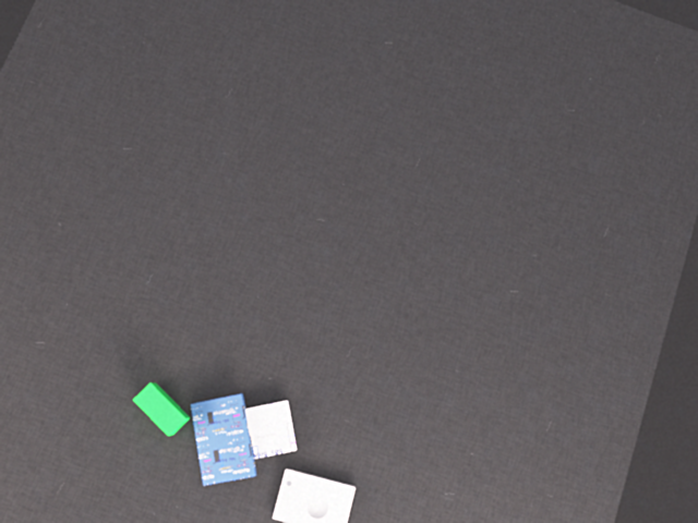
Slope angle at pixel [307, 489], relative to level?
0°.

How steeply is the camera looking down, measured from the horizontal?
79°.

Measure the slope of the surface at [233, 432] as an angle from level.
16°.

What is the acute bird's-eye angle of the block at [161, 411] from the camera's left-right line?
44°.

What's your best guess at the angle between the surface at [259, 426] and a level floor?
0°.

